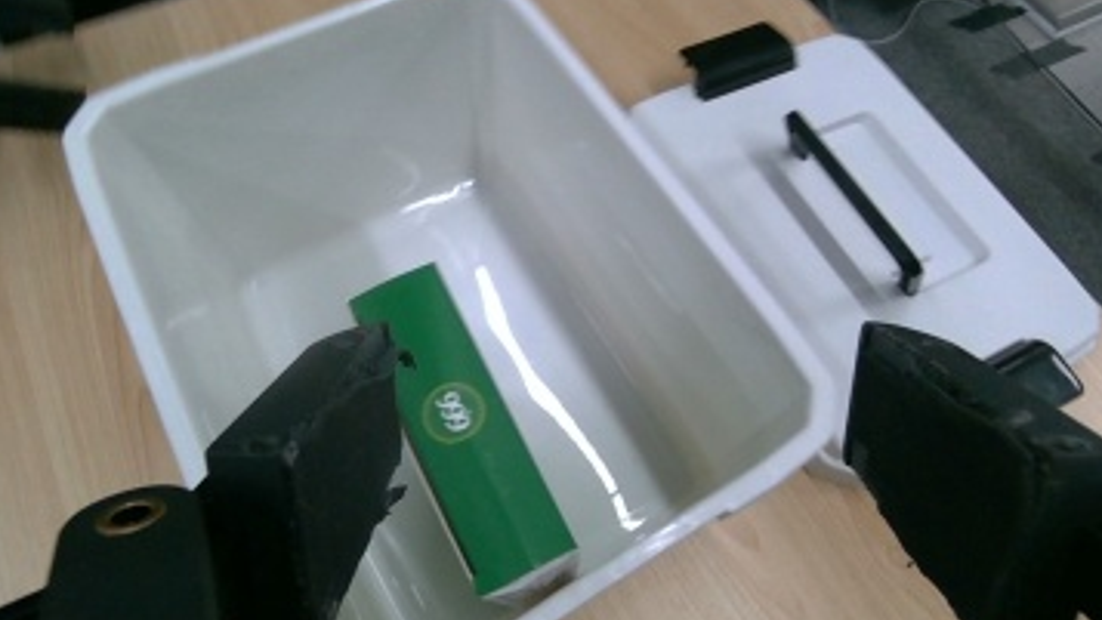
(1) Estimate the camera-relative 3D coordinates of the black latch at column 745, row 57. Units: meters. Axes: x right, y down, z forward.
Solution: [0.102, -0.158, 0.387]
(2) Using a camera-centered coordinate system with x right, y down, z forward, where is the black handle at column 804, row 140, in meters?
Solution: [0.117, -0.095, 0.335]
